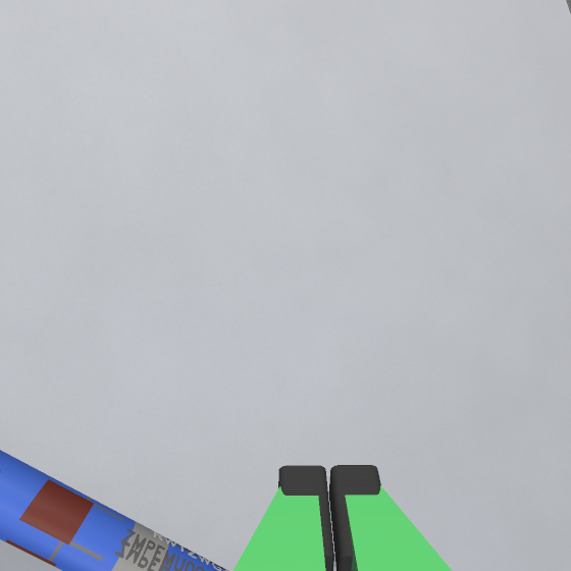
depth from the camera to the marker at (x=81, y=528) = 9.6 cm
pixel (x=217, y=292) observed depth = 12.1 cm
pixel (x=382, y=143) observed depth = 13.5 cm
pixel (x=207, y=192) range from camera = 12.3 cm
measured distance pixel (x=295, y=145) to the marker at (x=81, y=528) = 10.9 cm
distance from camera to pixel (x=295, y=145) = 12.9 cm
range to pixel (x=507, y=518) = 13.2 cm
